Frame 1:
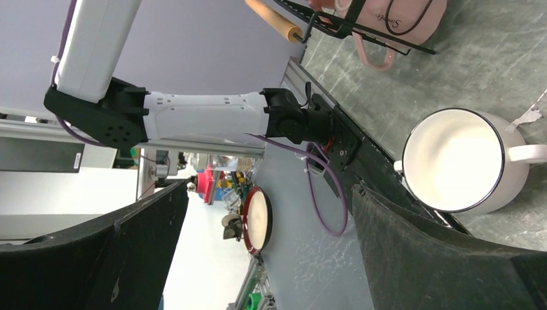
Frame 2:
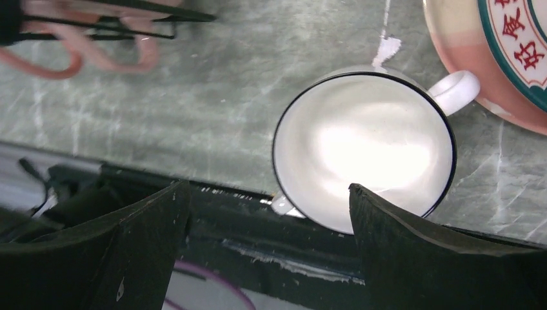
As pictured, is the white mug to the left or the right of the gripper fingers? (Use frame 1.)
right
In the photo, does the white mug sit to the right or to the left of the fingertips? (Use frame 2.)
right
